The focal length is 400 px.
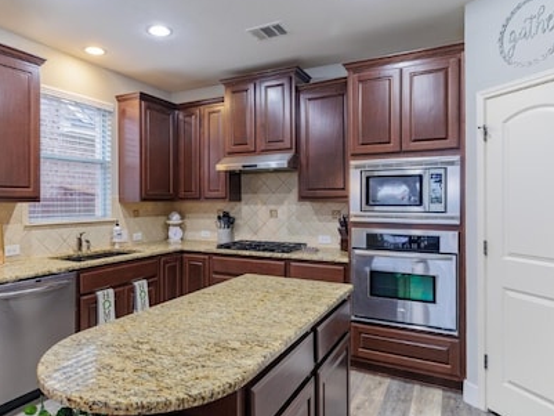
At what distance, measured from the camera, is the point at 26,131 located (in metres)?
2.72

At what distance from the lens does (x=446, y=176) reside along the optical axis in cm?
302

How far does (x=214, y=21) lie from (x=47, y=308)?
2.40 m

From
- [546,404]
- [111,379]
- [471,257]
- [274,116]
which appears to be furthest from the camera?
[274,116]

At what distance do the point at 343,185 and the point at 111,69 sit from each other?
260cm

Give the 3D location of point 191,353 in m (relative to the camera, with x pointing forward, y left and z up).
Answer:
(1.21, 0.27, -0.45)

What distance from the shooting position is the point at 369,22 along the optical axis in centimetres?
311

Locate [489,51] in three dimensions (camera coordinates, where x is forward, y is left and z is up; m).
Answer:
(2.73, -1.35, 1.01)

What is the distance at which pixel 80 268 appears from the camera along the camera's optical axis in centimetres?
283

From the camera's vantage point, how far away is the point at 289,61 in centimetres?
390

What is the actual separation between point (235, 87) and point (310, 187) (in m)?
1.26

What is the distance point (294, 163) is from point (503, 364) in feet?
7.14

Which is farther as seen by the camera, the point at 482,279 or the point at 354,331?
the point at 354,331

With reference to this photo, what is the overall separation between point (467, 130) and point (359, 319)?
1634 mm

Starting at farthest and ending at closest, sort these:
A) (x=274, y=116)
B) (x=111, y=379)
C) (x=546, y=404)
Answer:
(x=274, y=116)
(x=546, y=404)
(x=111, y=379)

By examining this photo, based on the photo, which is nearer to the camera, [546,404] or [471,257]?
[546,404]

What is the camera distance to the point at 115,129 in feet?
13.0

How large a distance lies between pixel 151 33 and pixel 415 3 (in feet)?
6.45

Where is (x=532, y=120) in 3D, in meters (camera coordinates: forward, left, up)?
(2.46, -1.45, 0.50)

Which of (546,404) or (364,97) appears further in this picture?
(364,97)

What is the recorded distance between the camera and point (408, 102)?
3154 mm

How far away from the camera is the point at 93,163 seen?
375 centimetres

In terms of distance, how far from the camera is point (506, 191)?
8.61 ft
